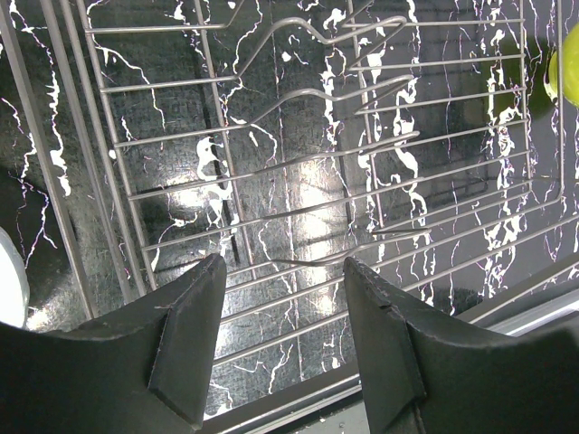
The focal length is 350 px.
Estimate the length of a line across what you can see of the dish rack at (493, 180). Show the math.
Real span ~ 19.6 cm
Edges: (309, 23), (309, 294)
Span in the image = 294 - 23 = 271 px
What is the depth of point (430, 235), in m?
0.333
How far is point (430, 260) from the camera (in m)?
0.336
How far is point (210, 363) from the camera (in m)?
0.123
